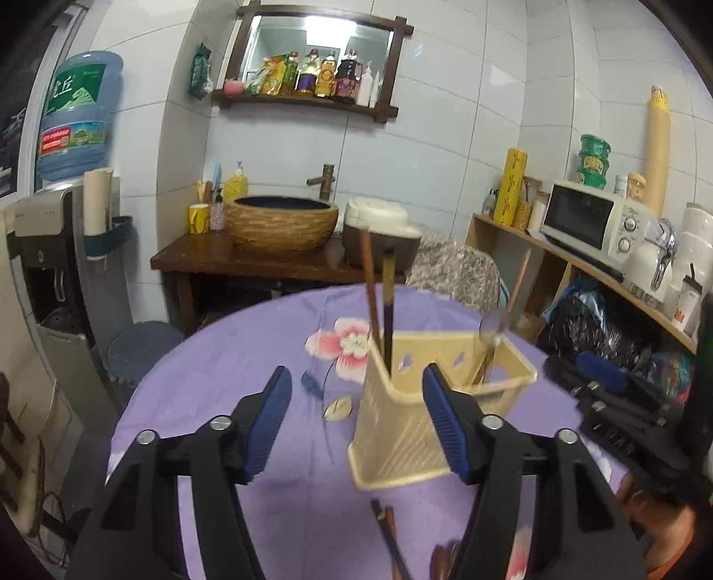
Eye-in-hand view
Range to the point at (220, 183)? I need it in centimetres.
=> 97.8
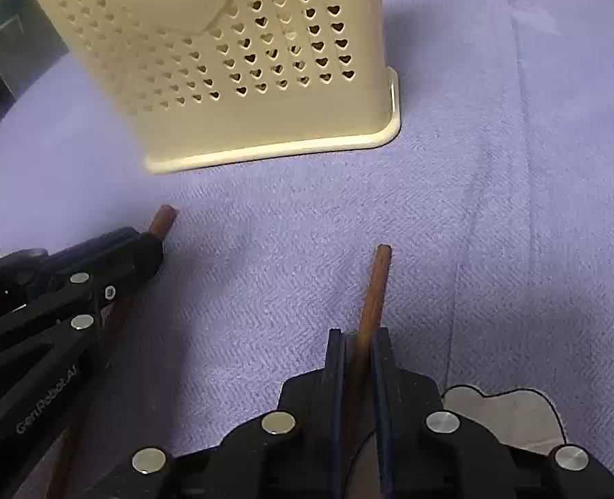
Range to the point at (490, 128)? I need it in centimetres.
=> 16.6
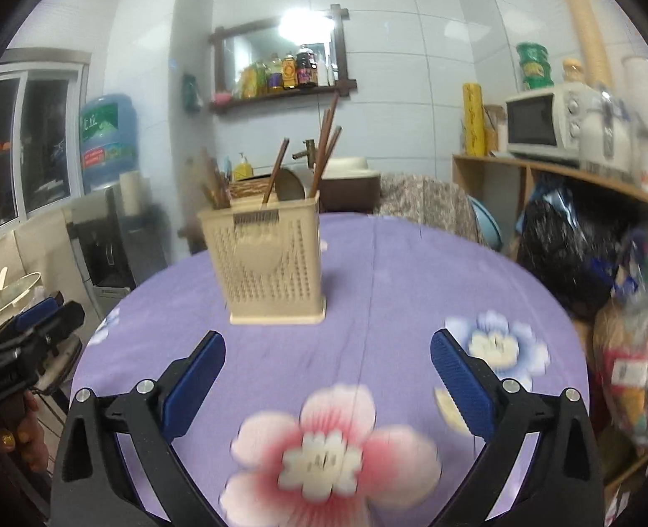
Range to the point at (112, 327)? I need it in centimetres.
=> 31.7
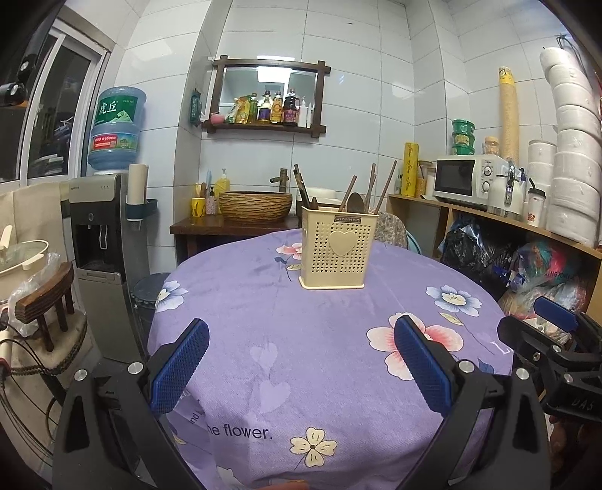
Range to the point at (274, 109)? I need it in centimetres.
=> 119.3
